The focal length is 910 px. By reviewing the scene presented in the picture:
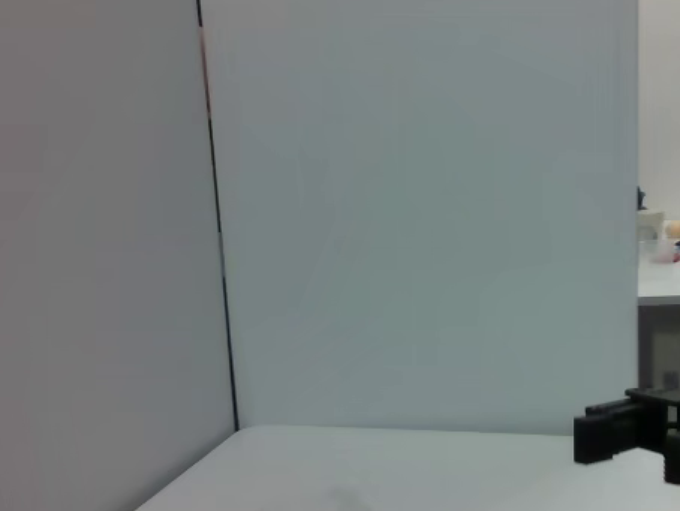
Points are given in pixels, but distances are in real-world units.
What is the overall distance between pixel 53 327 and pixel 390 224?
1.084 feet

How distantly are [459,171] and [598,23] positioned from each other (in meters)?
0.17

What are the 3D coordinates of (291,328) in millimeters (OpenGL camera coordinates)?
(-48, -73, -906)

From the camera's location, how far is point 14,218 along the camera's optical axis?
2.046ft

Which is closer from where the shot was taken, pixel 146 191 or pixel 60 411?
pixel 60 411

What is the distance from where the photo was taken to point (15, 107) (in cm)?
62.7

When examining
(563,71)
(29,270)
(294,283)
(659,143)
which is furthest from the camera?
(659,143)

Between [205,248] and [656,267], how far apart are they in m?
1.38

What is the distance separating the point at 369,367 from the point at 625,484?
0.906 feet

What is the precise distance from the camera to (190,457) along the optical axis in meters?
0.84

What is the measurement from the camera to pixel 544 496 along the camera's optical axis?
0.70 metres

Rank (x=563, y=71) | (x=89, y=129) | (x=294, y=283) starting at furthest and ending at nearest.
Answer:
(x=294, y=283)
(x=563, y=71)
(x=89, y=129)

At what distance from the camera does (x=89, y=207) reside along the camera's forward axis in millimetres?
703

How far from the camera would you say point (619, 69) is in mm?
779

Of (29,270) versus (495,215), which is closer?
(29,270)

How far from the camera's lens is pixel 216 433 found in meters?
0.90

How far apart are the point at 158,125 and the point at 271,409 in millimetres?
311

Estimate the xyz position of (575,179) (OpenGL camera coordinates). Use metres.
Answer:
(0.208, 0.068, -0.804)

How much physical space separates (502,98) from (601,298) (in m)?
0.20

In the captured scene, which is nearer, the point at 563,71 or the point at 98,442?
the point at 98,442

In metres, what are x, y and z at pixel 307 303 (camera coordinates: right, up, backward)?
(-0.032, -0.047, -0.897)

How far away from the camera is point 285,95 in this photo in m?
0.86

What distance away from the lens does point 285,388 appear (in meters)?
0.92
